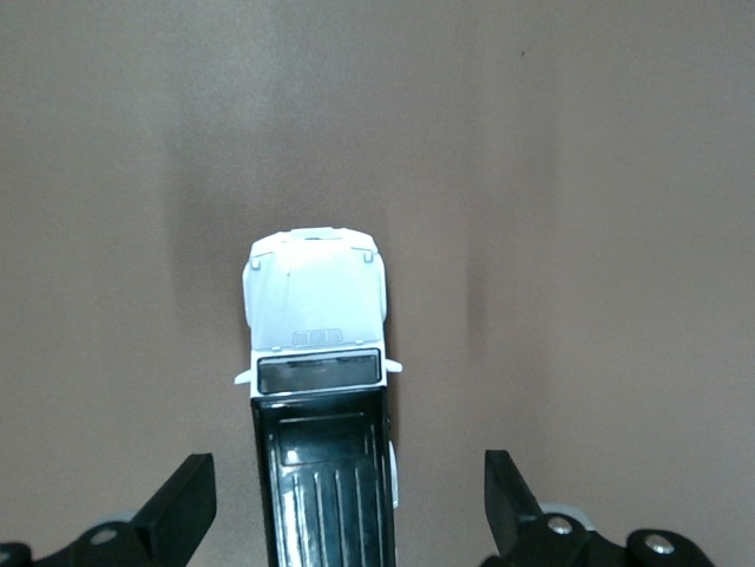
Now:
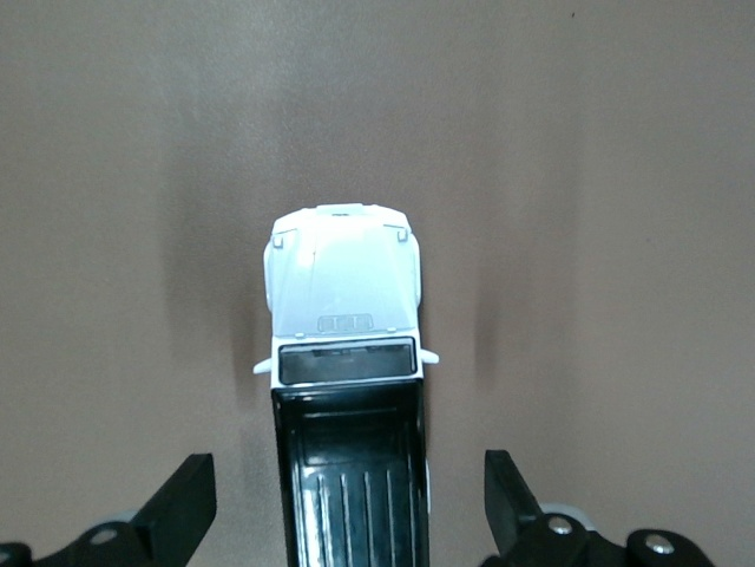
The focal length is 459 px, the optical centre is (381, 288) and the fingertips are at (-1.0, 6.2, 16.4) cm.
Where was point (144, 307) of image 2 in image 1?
[131, 322]
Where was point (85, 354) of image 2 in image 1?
[75, 367]
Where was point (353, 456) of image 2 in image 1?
[325, 456]
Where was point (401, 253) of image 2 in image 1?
[367, 273]
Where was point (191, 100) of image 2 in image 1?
[173, 131]
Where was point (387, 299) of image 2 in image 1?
[355, 315]
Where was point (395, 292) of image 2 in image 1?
[363, 308]
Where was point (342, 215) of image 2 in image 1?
[314, 239]
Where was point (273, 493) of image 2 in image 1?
[254, 492]
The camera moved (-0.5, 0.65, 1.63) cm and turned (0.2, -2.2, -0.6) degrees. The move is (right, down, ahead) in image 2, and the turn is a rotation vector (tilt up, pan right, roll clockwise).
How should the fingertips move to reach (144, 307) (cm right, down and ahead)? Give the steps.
In image 1: (131, 322)
Lens distortion: small, but the point shifts too little to triangulate reliably
Depth ~ 17.0 cm
Right of the camera = (x - centre x) * depth / focal length = (144 - 381) * 17.0 / 459 = -8.8 cm
Down from the camera = (y - centre y) * depth / focal length = (307 - 288) * 17.0 / 459 = 0.7 cm
Offset = (right, down, depth) - fingertips = (-8.8, 0.7, 17.0) - (-1.0, 6.2, 16.4) = (-7.8, -5.5, 0.6) cm
Between the fingers? no
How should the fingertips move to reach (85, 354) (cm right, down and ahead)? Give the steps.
In image 1: (75, 367)
Lens distortion: small
Corrected for the turn = (75, 367) rotated by (-0.2, 2.2, 0.6) degrees = (99, 364)
Disparity in x = 99 - 85 = 14 px
Pixels from centre = 99 - 381 = -282 px
Depth = (focal length * move right - pixels from centre * move ahead) / disparity = (459 * (-0.5) - (-282) * 1.63) / 14 = (-229.5 - (-459.66)) / 14 = 230.16 / 14 = 16.4 cm
Right of the camera = (x - centre x) * depth / focal length = (85 - 381) * 16.4 / 459 = -10.6 cm
Down from the camera = (y - centre y) * depth / focal length = (354 - 288) * 16.4 / 459 = 2.4 cm
Offset = (right, down, depth) - fingertips = (-10.6, 2.4, 16.4) - (-1.0, 6.2, 16.4) = (-9.6, -3.8, 0.0) cm
Between the fingers? no
